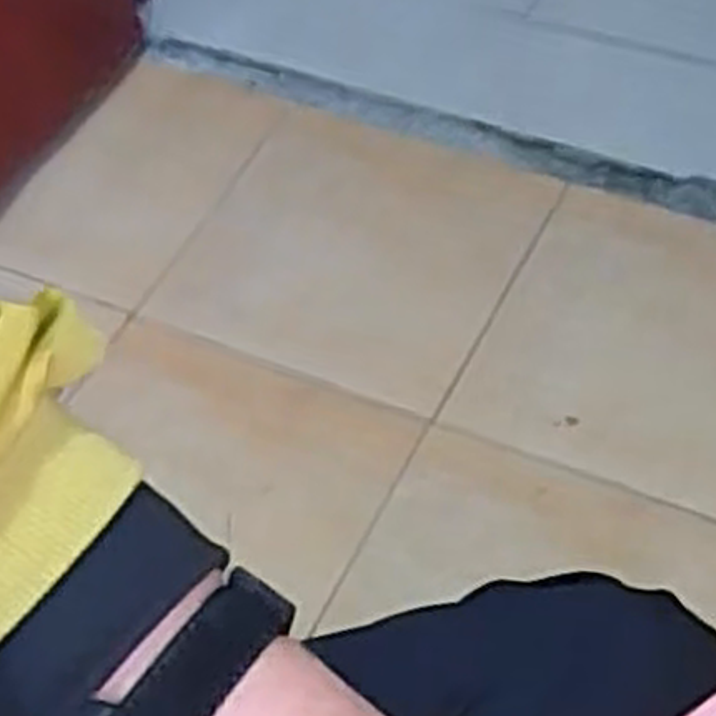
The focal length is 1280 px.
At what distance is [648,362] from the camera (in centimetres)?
107.8

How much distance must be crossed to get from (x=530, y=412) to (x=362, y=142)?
371mm

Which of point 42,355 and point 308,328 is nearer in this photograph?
point 42,355

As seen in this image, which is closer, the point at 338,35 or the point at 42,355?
the point at 42,355

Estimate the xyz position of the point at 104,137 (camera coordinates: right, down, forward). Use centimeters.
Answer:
(-24.8, -21.5, 132.1)

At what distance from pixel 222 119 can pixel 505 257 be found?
0.34m

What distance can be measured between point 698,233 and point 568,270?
0.13 m

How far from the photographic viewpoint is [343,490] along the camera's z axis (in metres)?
1.04

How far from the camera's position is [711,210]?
117.6 cm

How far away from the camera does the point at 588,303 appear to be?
1.12m

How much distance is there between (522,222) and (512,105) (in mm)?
470

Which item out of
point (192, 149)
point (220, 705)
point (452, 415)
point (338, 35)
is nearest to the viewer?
point (220, 705)

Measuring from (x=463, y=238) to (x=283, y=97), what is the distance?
0.27m

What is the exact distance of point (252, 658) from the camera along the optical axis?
0.33 meters

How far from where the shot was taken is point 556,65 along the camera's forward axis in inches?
60.97

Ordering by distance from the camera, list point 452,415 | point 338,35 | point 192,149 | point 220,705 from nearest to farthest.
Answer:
point 220,705
point 452,415
point 192,149
point 338,35

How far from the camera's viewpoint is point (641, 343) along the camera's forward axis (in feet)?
3.58

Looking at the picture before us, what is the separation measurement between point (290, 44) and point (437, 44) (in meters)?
0.18

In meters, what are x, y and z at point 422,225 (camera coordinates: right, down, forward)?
(0.061, -0.122, 1.212)

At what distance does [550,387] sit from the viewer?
1074 mm

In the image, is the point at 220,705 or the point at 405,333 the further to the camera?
the point at 405,333

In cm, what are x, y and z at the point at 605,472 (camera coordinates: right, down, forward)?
(20.1, 9.2, 102.3)

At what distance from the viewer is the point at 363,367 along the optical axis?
112.3cm
